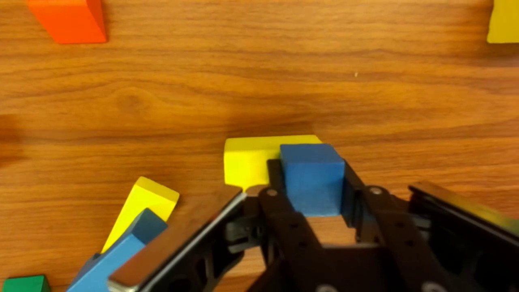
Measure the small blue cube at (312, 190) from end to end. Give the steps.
True span ≈ 3.8 cm
Opposite edges: (312, 144), (312, 216)
Apparent span = 216 − 144 = 72 px
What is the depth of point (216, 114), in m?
0.189
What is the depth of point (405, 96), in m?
0.191
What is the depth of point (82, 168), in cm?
19.6
